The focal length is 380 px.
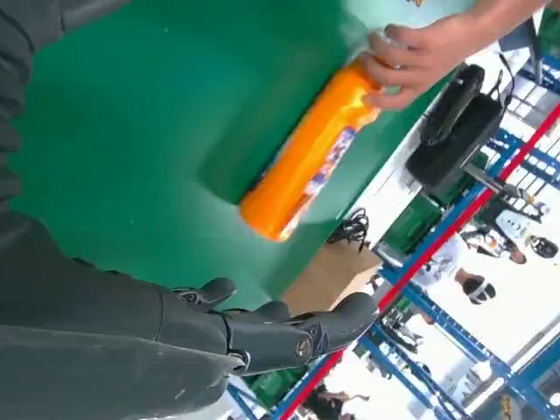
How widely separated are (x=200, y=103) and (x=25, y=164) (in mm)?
152

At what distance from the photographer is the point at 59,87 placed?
257mm

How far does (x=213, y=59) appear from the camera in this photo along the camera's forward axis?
0.332m

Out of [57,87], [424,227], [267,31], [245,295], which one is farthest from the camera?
[424,227]

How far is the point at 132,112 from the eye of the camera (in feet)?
1.016

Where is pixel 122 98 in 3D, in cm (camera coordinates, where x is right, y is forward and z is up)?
(-12.3, 29.5, 8.7)

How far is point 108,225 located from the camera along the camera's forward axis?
14.65 inches

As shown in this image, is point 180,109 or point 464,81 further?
point 464,81

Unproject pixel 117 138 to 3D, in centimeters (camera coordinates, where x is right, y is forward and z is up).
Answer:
(-13.5, 31.5, 5.9)

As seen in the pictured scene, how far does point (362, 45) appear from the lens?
0.469 metres

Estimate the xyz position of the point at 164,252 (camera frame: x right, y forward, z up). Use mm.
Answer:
(-142, 466, -52)

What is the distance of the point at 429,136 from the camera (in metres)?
0.799

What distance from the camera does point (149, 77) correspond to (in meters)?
0.300

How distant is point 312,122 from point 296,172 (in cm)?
6.3

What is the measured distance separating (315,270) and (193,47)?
0.634 m

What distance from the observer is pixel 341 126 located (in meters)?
0.452

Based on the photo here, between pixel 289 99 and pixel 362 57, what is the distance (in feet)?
0.326

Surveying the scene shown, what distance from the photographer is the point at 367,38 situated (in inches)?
18.32

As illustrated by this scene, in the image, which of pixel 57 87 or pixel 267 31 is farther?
pixel 267 31

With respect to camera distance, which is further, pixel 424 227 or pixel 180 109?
pixel 424 227

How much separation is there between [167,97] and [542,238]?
10.919 ft

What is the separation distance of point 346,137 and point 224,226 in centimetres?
20.2

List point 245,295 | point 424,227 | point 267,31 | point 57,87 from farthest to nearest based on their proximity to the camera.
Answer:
1. point 424,227
2. point 245,295
3. point 267,31
4. point 57,87
